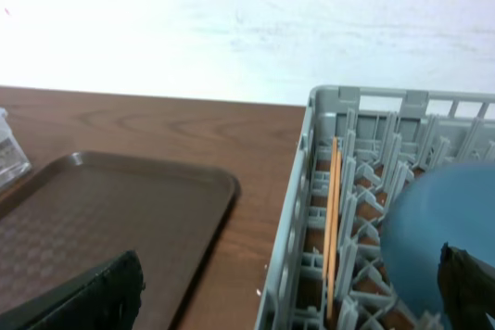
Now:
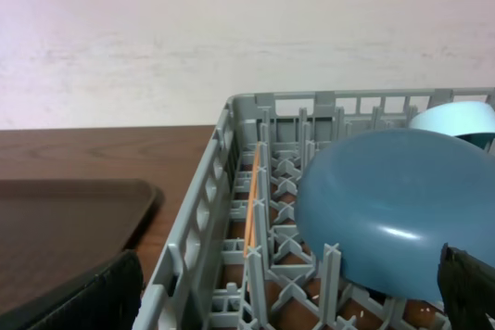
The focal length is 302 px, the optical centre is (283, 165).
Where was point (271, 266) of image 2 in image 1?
[350, 292]
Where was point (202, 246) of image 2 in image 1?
[289, 270]
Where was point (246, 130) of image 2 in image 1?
[324, 123]
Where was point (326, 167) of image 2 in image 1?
[426, 208]
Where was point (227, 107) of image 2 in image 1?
[310, 103]
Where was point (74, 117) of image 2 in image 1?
[154, 85]
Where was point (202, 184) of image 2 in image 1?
[293, 209]
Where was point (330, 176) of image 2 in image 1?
[431, 222]
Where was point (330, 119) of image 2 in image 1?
[418, 120]
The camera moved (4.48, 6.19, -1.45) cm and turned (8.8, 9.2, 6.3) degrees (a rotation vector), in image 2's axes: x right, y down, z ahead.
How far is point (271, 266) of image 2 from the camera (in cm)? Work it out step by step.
Match in image 1: (350, 292)
Lens distortion: small
With the camera's turn undone = (350, 292) rotated by (-8.8, -9.2, -6.3) degrees = (320, 340)
Parallax in y = 340 − 266 = 74 px
Pixels from centre = 340 − 165 = 175 px
Depth = (focal length × move down − pixels from centre × move ahead) ÷ parallax = (302 × 6.19 − 175 × (-1.45)) ÷ 74 = (1869.38 − (-253.75)) ÷ 74 = 2123.13 ÷ 74 = 28.7 cm
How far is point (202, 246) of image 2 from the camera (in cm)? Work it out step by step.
Match in image 1: (289, 270)
Lens distortion: small
With the camera's turn undone = (289, 270) rotated by (-8.8, -9.2, -6.3) degrees = (254, 328)
Parallax in y = 328 − 246 = 82 px
Pixels from centre = 328 − 165 = 163 px
Depth = (focal length × move down − pixels from centre × move ahead) ÷ parallax = (302 × 6.19 − 163 × (-1.45)) ÷ 82 = (1869.38 − (-236.35)) ÷ 82 = 2105.73 ÷ 82 = 25.7 cm
